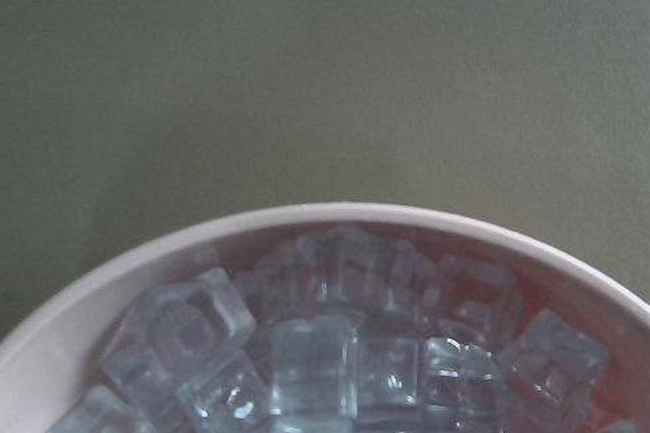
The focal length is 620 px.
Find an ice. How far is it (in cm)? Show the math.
Location: (313, 360)
Opposite edges: (313, 413), (316, 317)
Apparent size = √((316 - 313)² + (413 - 317)²) = 96 px
Real size ≈ 2.6 cm
Distance from the camera = focal length × real size / apparent size = 620 × 2.6 / 96 = 16.8 cm
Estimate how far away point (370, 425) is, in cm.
17.2
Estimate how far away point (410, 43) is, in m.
0.216
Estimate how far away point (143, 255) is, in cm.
12.4
